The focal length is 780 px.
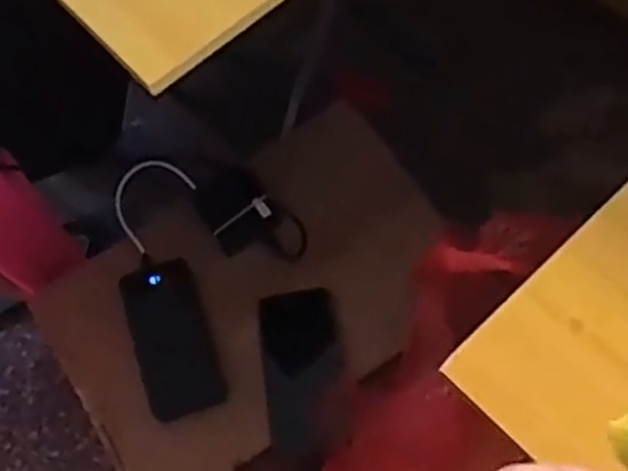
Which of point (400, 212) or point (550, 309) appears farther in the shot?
point (400, 212)

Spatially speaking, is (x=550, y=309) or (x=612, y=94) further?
(x=612, y=94)

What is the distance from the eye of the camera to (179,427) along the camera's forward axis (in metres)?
0.751

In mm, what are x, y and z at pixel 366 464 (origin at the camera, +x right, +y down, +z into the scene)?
(51, 221, 749)

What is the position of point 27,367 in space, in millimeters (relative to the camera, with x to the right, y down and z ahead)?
(-373, 173, 1013)

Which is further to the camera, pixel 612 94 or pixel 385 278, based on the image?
pixel 612 94

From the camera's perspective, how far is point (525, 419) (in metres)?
0.428

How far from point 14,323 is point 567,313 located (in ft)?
2.664

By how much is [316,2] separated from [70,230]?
1.410 ft

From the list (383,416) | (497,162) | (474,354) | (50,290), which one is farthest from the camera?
(497,162)

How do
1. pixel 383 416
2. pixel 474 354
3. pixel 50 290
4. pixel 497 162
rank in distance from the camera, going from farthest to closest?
pixel 497 162
pixel 50 290
pixel 383 416
pixel 474 354

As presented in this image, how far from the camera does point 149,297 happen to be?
0.800 m

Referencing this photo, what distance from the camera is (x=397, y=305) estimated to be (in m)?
0.817

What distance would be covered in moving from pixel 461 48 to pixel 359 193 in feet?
1.024

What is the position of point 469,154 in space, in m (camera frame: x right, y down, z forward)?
(0.191, -0.099, 0.953)

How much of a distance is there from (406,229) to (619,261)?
39.9cm

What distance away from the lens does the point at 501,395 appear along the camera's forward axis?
432mm

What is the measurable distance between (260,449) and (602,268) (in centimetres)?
41.3

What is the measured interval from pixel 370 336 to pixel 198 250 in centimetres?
19.9

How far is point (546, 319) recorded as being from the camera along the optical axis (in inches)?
17.54

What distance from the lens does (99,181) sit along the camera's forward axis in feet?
3.225

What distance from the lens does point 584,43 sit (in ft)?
3.359

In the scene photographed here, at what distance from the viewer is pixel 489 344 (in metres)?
0.440
